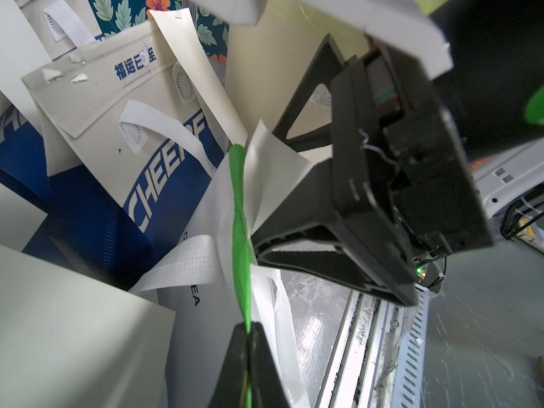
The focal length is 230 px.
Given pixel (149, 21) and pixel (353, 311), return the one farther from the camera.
Pixel (353, 311)
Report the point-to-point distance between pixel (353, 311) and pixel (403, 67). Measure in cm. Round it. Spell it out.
Thirty-eight centimetres
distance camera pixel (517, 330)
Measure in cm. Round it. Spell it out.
Forty-six centimetres
